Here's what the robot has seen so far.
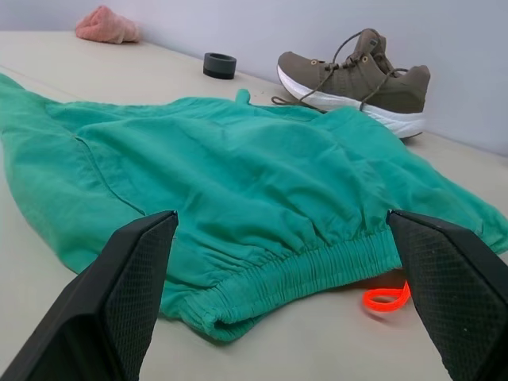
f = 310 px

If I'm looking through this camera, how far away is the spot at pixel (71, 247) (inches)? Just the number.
6.8
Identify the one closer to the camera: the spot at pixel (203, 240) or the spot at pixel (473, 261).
spot at pixel (473, 261)
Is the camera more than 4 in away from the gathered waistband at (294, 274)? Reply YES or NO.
YES.
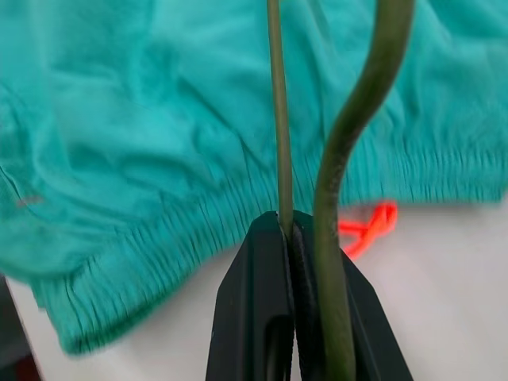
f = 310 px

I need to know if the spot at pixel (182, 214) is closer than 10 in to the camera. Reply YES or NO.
YES.
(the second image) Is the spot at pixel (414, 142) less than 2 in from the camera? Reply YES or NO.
NO.
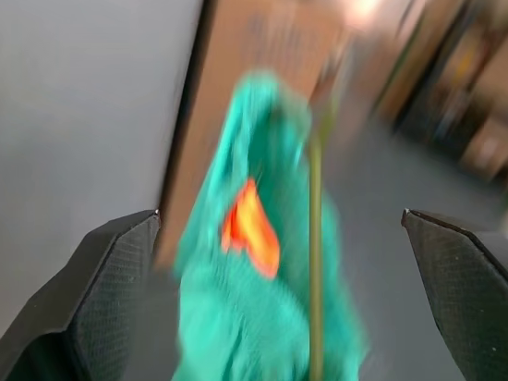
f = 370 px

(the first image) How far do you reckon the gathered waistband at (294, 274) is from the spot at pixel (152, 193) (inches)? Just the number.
4.1
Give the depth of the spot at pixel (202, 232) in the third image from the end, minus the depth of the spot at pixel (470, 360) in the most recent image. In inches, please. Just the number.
4.3
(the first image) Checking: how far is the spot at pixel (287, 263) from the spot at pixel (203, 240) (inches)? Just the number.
2.0
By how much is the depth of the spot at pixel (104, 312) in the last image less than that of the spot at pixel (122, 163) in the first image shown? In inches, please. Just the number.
6.4
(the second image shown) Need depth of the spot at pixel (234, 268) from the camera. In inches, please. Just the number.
2.7
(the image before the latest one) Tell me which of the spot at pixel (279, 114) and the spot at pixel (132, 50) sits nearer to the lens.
spot at pixel (279, 114)
